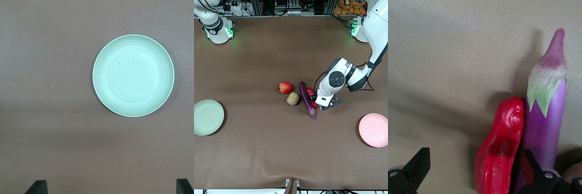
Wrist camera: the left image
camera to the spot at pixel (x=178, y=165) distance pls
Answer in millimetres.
616 millimetres.
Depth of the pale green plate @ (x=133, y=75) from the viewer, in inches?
24.2 inches.
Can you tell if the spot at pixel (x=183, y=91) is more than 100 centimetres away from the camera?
No.
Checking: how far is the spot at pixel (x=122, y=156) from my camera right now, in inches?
25.3 inches.
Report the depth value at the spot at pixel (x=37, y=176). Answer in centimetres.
69.4 centimetres.
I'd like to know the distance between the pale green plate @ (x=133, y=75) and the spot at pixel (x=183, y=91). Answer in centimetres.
14.9 centimetres.
